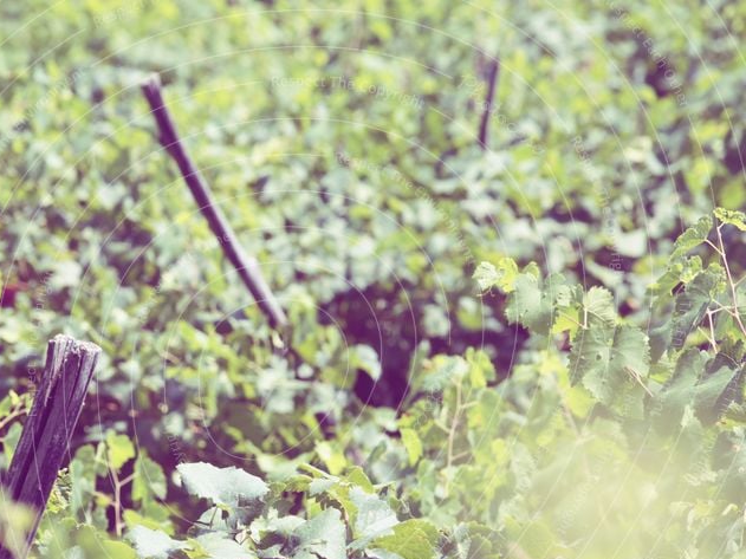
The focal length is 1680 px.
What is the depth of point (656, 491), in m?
2.86
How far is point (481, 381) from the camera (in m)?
3.42
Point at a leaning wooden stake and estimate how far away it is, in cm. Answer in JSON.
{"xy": [23, 492], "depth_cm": 268.2}
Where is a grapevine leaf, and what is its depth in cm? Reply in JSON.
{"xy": [221, 483], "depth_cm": 267.6}
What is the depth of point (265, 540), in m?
2.63
